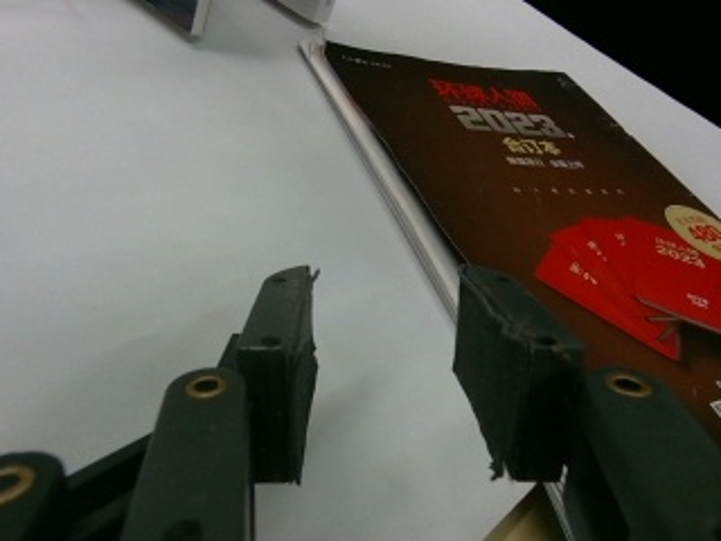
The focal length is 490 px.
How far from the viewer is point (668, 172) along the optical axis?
12.11 inches

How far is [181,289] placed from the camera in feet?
0.48

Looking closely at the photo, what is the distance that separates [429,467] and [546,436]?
2.56 inches

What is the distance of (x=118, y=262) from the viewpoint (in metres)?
0.15

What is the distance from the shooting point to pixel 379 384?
146 millimetres

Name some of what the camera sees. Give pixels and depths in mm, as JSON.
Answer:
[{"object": "dark red-printed magazine", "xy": [591, 213], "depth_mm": 243}]

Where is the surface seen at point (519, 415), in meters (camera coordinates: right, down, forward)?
(0.024, 0.022, 0.075)

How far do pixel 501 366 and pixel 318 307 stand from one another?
87 millimetres

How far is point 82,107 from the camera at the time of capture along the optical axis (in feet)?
0.62

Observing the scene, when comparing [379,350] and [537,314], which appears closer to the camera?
[537,314]

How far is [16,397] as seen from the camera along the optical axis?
11.2 centimetres

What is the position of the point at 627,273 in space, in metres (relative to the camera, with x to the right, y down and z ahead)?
(0.117, 0.001, 0.217)

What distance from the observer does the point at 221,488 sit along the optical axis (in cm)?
5.1

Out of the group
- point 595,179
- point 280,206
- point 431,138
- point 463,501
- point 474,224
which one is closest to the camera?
point 463,501

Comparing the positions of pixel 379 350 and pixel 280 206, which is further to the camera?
pixel 280 206

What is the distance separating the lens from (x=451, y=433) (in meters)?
0.14

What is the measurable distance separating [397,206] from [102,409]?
133 millimetres
